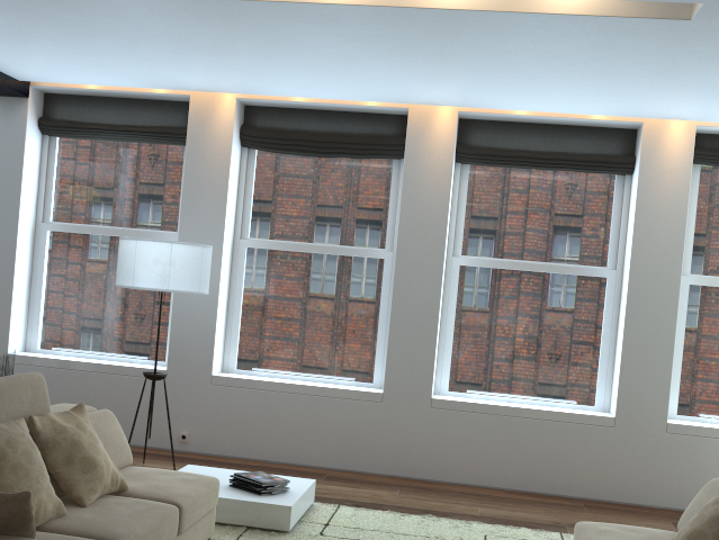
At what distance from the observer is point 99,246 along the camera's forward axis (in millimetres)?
8801

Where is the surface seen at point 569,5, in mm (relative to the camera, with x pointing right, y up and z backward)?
(1078, 1358, -5232)

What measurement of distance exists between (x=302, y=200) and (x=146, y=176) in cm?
142

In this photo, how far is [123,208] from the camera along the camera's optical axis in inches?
347

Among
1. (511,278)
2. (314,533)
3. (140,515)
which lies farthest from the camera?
(511,278)

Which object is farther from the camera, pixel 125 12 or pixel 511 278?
pixel 511 278

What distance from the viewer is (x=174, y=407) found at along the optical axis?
27.3 feet

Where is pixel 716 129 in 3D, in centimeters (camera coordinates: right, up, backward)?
(279, 109, -799)

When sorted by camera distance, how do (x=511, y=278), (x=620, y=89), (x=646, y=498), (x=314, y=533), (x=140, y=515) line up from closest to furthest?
(x=140, y=515), (x=314, y=533), (x=620, y=89), (x=646, y=498), (x=511, y=278)

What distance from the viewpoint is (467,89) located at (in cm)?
725

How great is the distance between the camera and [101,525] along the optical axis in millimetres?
4175

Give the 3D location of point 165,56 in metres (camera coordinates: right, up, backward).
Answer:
(-1.35, 1.49, -6.99)

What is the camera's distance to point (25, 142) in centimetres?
856

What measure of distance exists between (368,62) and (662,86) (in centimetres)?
192

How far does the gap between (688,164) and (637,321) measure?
1275 millimetres

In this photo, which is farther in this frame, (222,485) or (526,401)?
(526,401)

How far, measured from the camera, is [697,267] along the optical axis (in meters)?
8.24

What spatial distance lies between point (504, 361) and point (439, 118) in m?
2.08

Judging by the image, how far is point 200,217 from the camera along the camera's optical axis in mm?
8352

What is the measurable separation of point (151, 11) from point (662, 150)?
4185mm

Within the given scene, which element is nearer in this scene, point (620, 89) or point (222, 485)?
point (222, 485)

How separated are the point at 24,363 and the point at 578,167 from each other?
4.97 meters

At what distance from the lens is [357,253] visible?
28.0ft
